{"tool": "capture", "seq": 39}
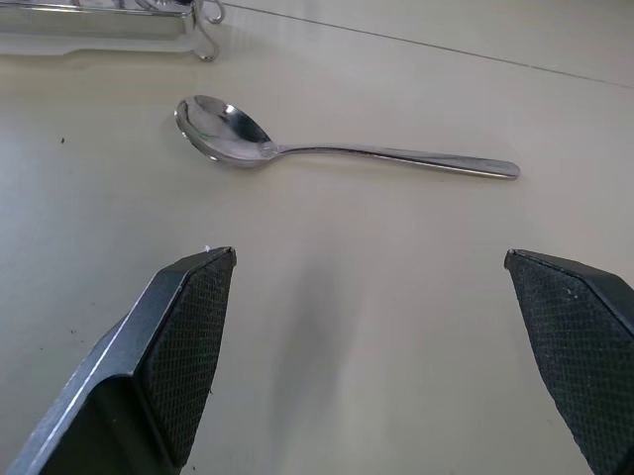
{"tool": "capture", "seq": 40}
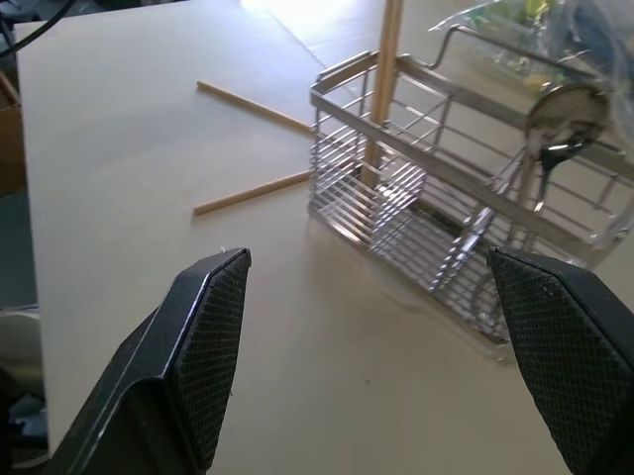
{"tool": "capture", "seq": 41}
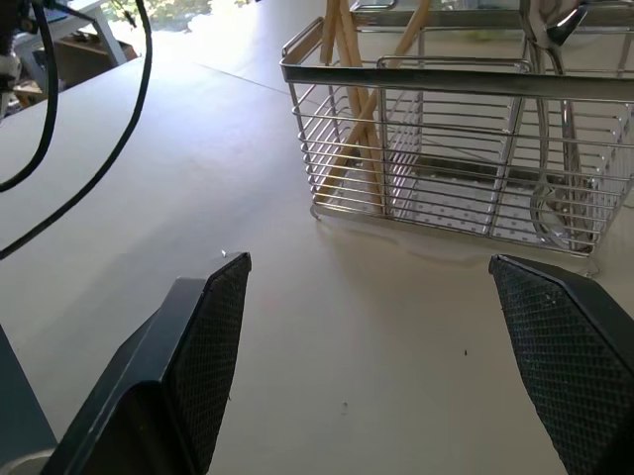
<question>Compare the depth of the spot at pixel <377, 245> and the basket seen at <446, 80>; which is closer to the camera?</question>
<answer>The basket seen at <446, 80>, by the look of it.</answer>
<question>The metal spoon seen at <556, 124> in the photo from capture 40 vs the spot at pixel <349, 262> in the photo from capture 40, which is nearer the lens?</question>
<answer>The metal spoon seen at <556, 124> in the photo from capture 40 is closer.</answer>
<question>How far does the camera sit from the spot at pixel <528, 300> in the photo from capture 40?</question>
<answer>Its depth is about 8.2 cm.</answer>
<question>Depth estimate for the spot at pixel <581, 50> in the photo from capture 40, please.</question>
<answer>48.8 cm from the camera.</answer>
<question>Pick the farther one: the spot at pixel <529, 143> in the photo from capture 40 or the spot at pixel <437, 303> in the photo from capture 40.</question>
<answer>The spot at pixel <437, 303> in the photo from capture 40 is the more distant one.</answer>
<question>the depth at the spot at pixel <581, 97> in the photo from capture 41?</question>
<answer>Roughly 17.6 cm.</answer>
